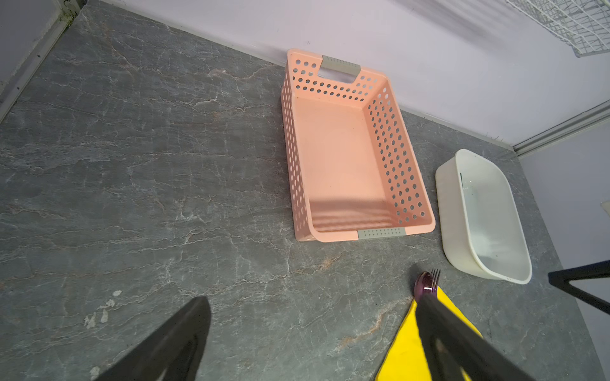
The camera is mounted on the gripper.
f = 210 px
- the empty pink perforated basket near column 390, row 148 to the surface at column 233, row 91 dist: 304 millimeters
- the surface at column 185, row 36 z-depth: 385 millimeters
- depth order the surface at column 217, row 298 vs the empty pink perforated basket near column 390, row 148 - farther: the empty pink perforated basket near column 390, row 148
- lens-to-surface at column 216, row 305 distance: 260 millimeters
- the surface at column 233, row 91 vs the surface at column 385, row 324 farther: the surface at column 233, row 91
